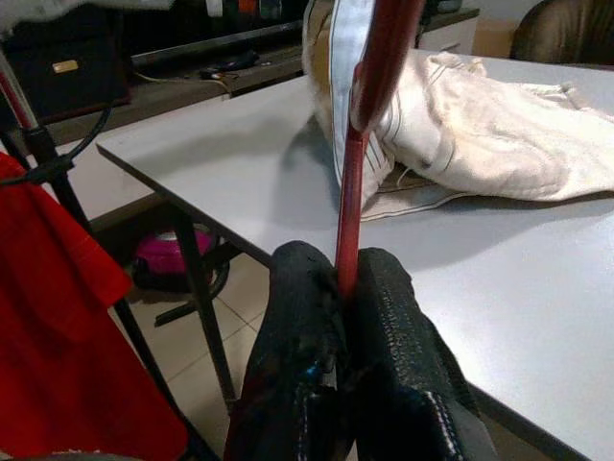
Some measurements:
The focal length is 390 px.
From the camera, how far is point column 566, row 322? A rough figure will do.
237 millimeters
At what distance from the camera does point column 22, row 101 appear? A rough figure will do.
404 millimeters
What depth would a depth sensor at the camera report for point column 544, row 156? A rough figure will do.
344 millimeters
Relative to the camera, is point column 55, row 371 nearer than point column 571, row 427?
nope
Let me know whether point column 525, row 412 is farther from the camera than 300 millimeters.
nope
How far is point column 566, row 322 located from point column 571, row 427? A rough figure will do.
71 millimeters
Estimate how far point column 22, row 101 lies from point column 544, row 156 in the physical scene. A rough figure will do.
513 millimeters
